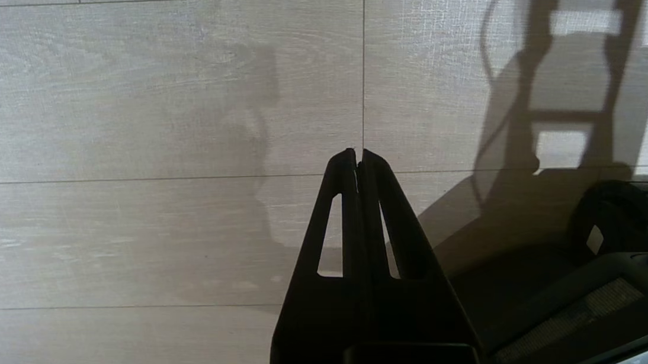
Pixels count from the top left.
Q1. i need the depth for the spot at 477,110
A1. ~42.7 cm

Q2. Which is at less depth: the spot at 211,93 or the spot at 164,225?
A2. The spot at 211,93

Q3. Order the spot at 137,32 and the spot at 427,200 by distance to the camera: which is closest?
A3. The spot at 137,32

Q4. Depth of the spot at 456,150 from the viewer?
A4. ~44.7 cm

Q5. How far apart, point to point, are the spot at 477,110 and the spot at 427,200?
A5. ~12.1 cm

